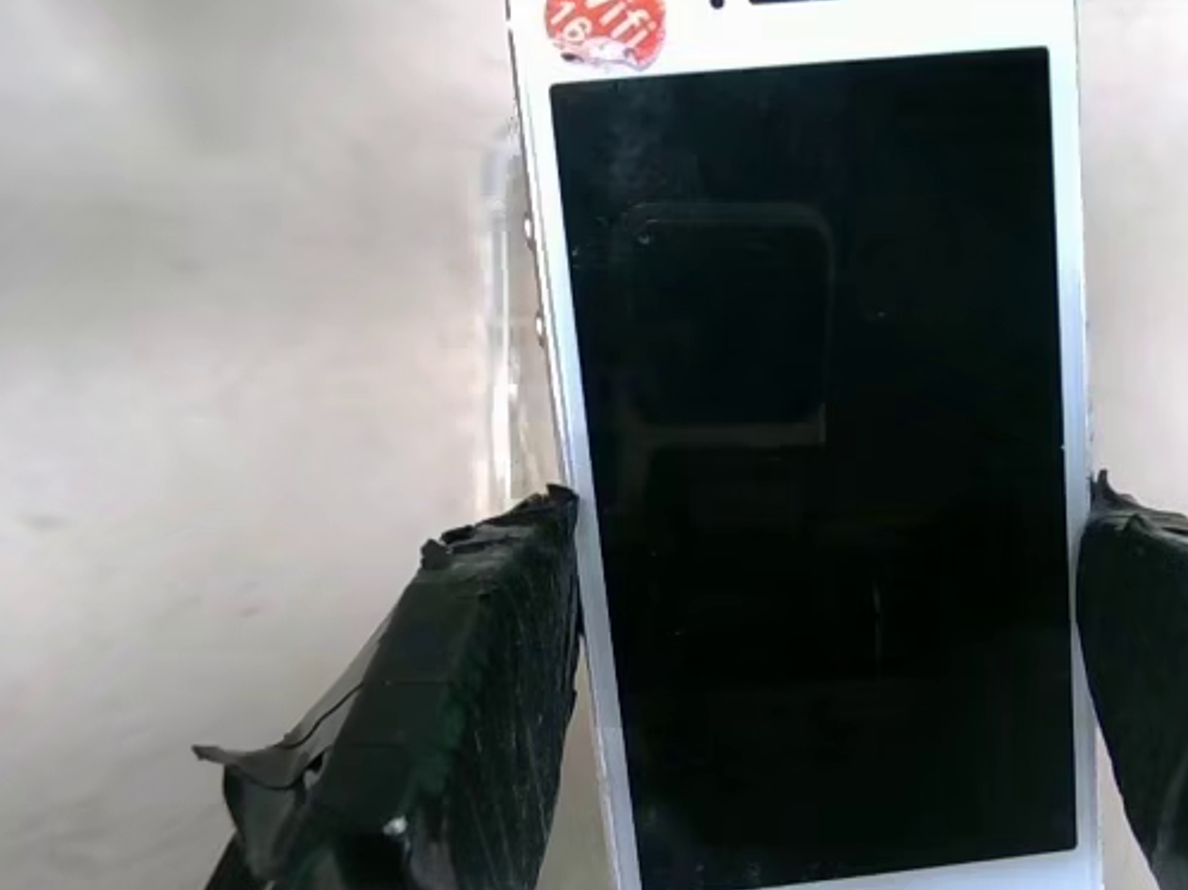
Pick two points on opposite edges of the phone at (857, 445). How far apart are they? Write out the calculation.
Physical span ≈ 5.3 cm
Edges: (563, 467), (1086, 429)
Span in the image = √((1086 - 563)² + (467 - 429)²) = 524 px
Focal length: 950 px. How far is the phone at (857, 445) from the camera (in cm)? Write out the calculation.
Depth = focal length × physical span / span in the image = 950 × 5.3 / 524 = 9.6 cm
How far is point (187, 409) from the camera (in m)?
0.119
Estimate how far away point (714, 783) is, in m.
0.097
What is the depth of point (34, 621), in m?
0.113
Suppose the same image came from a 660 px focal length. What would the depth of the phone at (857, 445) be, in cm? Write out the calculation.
Depth = focal length × physical span / span in the image = 660 × 5.3 / 524 = 6.7 cm
